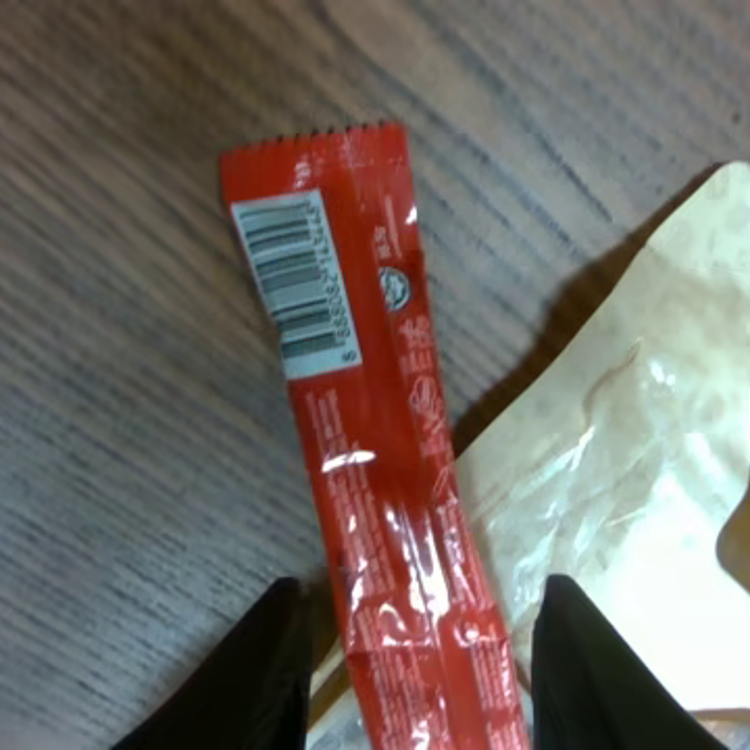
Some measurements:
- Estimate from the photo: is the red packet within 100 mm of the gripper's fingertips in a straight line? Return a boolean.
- True
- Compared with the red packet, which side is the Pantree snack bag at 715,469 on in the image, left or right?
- Right.
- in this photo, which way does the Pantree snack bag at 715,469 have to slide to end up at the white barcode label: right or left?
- Left.
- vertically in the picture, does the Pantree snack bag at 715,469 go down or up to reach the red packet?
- Up.
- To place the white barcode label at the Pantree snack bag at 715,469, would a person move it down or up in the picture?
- Down.
